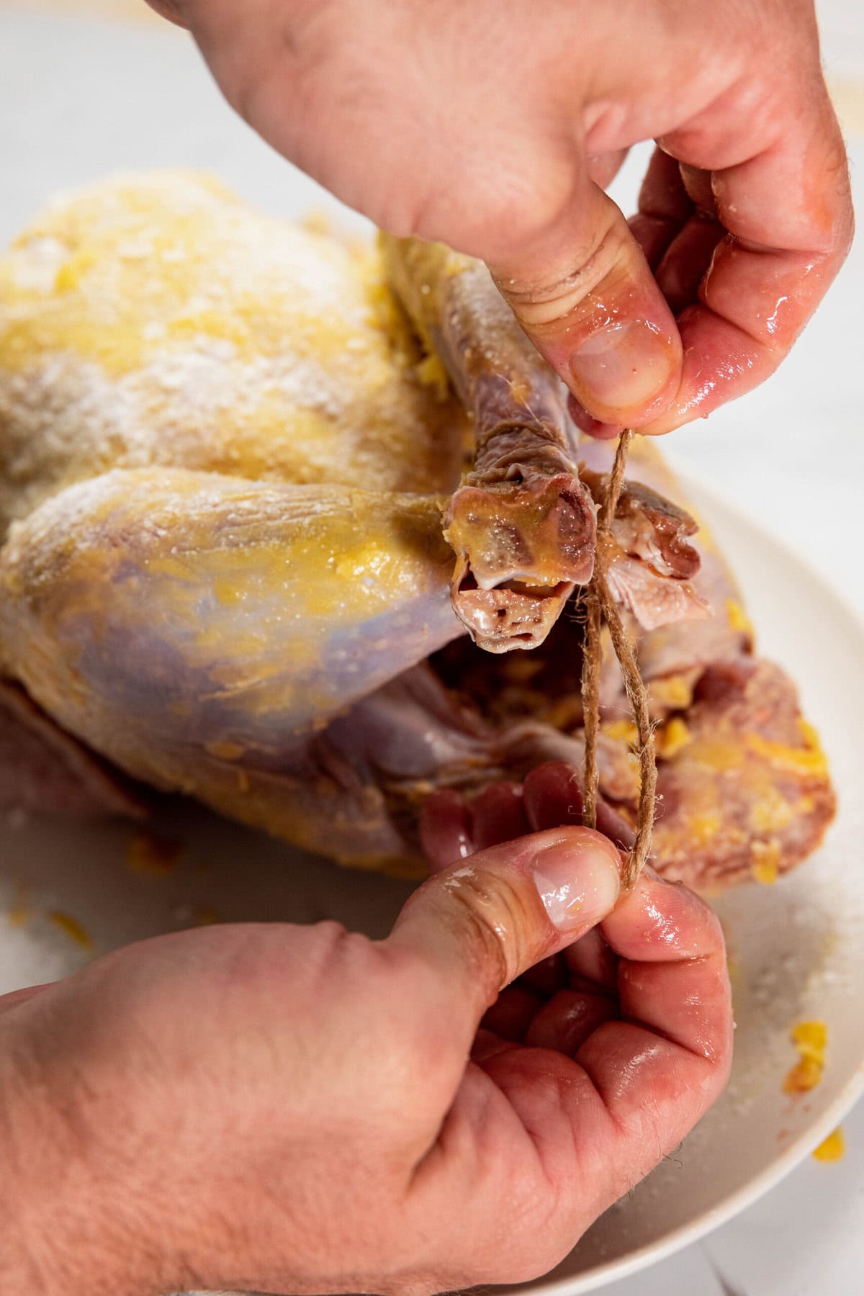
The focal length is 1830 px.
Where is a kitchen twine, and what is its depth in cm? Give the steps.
Pixel: (628, 673)
Endpoints: (621, 435), (628, 887)
Size in pixels = sqrt((628 - 621)^2 + (887 - 435)^2) = 452 px
Physical size: about 9.5 cm
Distance = focal length * physical size / size in pixels = 1830 * 9.5 / 452 = 38.5 cm
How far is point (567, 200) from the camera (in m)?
0.325
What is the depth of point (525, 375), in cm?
43.2
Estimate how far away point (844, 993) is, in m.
0.455
